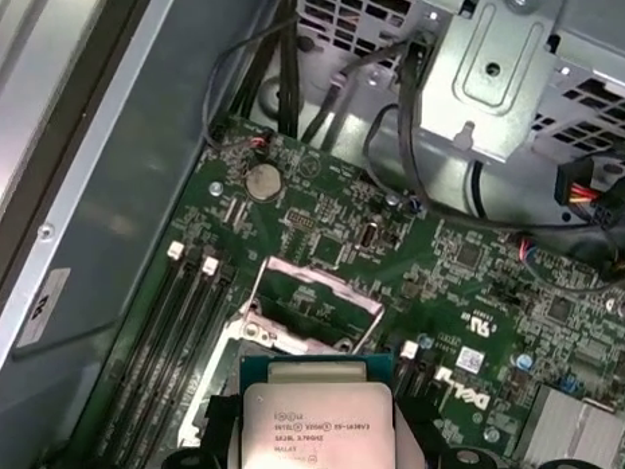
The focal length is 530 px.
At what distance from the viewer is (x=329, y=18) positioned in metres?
0.28

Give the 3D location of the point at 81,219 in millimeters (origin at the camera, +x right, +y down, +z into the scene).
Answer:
(-82, -5, 185)

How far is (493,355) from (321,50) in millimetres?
204

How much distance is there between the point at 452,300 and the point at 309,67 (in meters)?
0.16

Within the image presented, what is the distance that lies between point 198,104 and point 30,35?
0.15m

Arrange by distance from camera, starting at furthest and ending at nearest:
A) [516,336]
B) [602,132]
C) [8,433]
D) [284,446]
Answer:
[516,336], [602,132], [8,433], [284,446]

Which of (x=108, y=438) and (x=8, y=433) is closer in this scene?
(x=8, y=433)

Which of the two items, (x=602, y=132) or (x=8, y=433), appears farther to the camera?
(x=602, y=132)

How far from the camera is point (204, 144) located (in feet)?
0.99

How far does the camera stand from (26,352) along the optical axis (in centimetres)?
19.1

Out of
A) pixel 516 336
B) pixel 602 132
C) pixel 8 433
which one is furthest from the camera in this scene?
pixel 516 336

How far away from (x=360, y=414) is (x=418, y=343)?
15.4 cm

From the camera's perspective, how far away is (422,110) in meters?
0.22

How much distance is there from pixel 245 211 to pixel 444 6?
14.8cm

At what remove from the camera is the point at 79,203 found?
154mm

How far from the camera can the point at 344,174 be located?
305mm

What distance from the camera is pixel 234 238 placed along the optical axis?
0.989 feet

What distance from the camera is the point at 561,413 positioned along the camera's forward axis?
295 mm

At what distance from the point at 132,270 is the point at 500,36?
21.0 centimetres

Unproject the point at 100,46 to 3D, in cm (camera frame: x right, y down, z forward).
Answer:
(-6.4, -5.6, 15.3)

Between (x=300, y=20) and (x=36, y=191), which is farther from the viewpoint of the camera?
(x=300, y=20)

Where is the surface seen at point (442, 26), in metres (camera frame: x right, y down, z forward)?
(0.059, -0.094, 0.239)

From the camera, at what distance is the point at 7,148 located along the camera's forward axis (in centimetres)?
31.8
